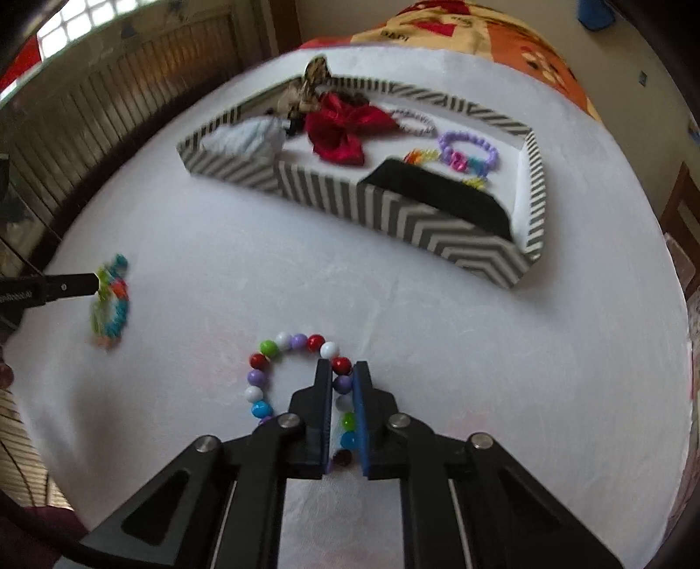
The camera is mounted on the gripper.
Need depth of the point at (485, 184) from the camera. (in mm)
198

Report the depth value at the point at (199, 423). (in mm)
127

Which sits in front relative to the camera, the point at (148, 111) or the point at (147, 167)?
point at (147, 167)

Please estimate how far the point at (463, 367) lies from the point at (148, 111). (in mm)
669

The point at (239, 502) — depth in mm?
45

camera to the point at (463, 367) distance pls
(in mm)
133

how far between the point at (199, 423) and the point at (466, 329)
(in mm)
163

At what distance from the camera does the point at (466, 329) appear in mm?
143

